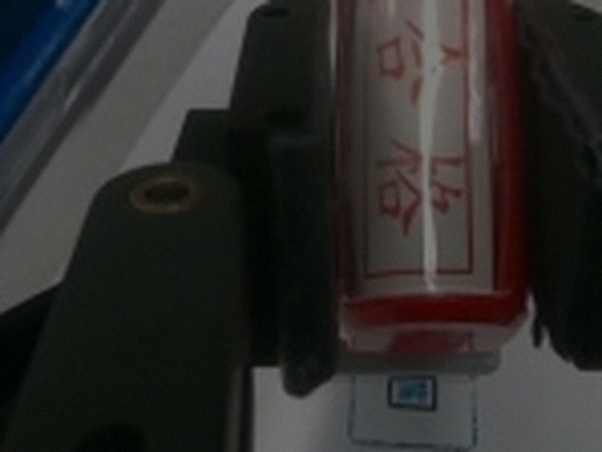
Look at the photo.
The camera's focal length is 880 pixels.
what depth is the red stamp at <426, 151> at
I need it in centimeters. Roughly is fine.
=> 10 cm from the camera.
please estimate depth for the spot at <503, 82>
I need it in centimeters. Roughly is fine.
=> Close to 10 cm.
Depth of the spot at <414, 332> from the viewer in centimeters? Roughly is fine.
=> It's about 10 cm away.
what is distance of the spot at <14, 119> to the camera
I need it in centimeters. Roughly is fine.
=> Close to 17 cm.
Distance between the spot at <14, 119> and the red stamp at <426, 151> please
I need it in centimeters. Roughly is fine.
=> Estimated: 10 cm.
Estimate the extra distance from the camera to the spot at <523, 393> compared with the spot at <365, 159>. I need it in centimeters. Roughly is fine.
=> The spot at <523, 393> is farther by 7 cm.
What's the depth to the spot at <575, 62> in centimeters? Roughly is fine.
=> The spot at <575, 62> sits about 9 cm away.
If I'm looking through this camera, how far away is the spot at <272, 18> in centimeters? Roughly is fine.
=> 11 cm or so.
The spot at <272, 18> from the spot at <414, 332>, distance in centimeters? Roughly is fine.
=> approx 4 cm
